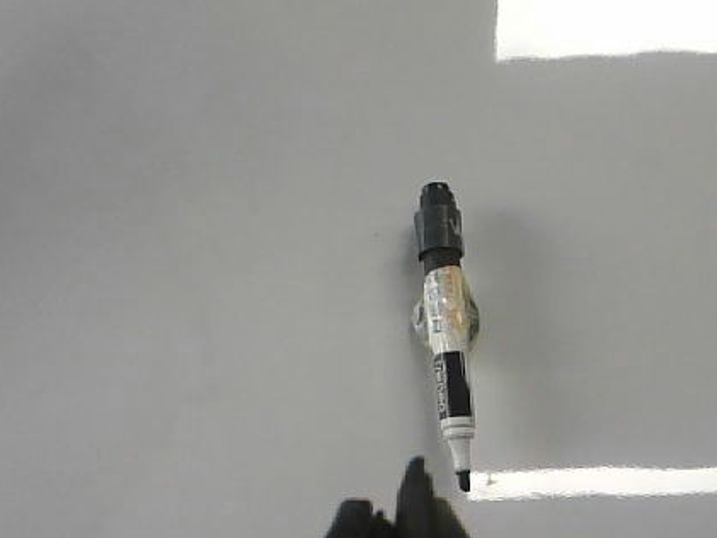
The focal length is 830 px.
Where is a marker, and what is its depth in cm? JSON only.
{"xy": [452, 320], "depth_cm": 35.9}
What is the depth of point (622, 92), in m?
0.406
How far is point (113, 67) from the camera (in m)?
0.416
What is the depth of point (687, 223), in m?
0.390
